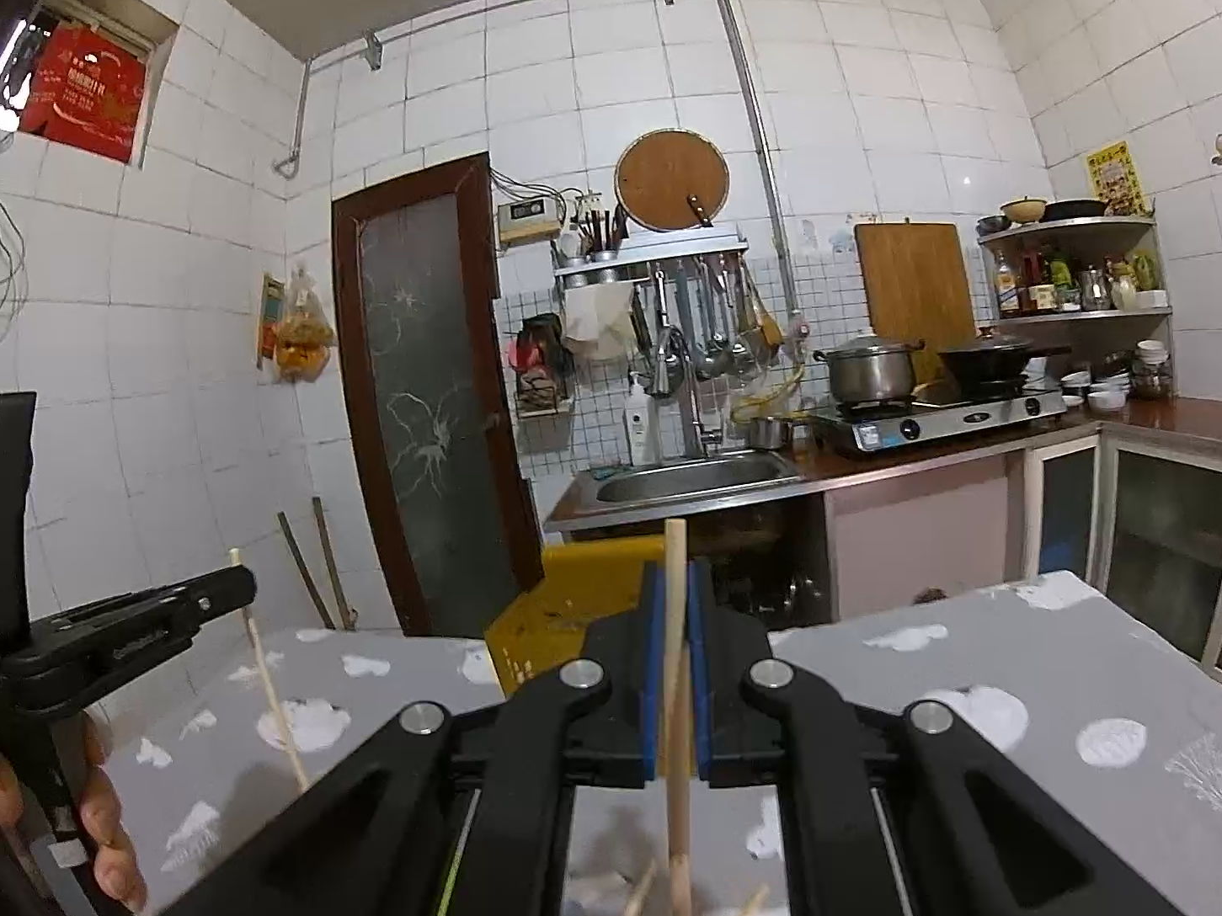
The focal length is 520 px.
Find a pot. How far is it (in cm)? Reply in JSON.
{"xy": [869, 369], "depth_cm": 125.9}
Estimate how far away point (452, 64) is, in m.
1.45
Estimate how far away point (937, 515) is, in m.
1.17
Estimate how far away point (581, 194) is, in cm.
153.1
